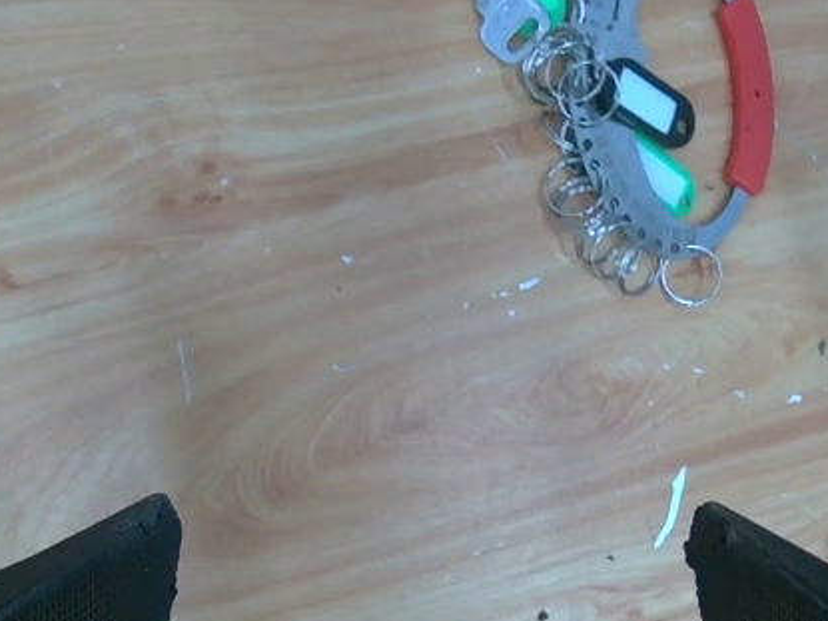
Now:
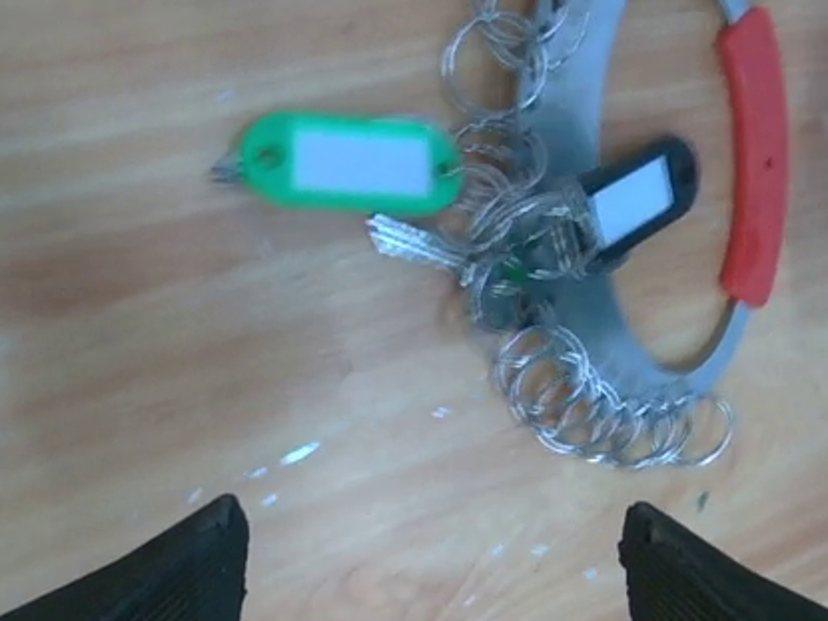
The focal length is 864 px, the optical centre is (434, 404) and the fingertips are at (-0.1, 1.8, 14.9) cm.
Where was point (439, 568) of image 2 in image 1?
[626, 373]
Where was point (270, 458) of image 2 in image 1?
[512, 284]
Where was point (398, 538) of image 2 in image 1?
[595, 348]
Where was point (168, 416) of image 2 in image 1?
[451, 253]
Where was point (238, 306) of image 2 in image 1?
[489, 188]
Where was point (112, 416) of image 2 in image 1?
[419, 251]
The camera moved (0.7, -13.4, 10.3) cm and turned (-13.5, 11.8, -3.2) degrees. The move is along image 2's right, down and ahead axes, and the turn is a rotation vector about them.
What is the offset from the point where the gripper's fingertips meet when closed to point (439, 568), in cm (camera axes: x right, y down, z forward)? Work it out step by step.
Match in image 1: (626, 373)
Lens distortion: small
Corrected for the turn = (626, 373) rotated by (13.5, -11.8, 3.2) degrees = (455, 172)
Parallax in y = 172 - 568 = -396 px
Pixels from centre = 172 - 404 = -232 px
Depth = (focal length · move down - pixels from centre · move ahead) / parallax = (864 · (-13.4) - (-232) · 10.3) / (-396) = (-11577.6 - (-2389.6)) / (-396) = -9188 / (-396) = 23.2 cm
Right of the camera = (x - centre x) · depth / focal length = (439 - 434) · 23.2 / 864 = 0.1 cm
Down from the camera = (y - centre y) · depth / focal length = (568 - 404) · 23.2 / 864 = 4.4 cm
Offset = (right, down, depth) - fingertips = (0.1, 4.4, 23.2) - (-0.1, 1.8, 14.9) = (0.2, 2.6, 8.3) cm
Would closing now pinch that exact spot? no
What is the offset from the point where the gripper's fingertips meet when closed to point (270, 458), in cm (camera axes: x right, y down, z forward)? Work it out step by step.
Match in image 1: (512, 284)
Lens distortion: small
Corrected for the turn = (512, 284) rotated by (13.5, -11.8, 3.2) degrees = (345, 64)
Parallax in y = 64 - 458 = -394 px
Pixels from centre = 64 - 404 = -340 px
Depth = (focal length · move down - pixels from centre · move ahead) / parallax = (864 · (-13.4) - (-340) · 10.3) / (-394) = (-11577.6 - (-3502)) / (-394) = -8075.6 / (-394) = 20.5 cm
Right of the camera = (x - centre x) · depth / focal length = (270 - 434) · 20.5 / 864 = -3.9 cm
Down from the camera = (y - centre y) · depth / focal length = (458 - 404) · 20.5 / 864 = 1.3 cm
Offset = (right, down, depth) - fingertips = (-3.9, 1.3, 20.5) - (-0.1, 1.8, 14.9) = (-3.8, -0.5, 5.6) cm
Would closing now pinch that exact spot? no
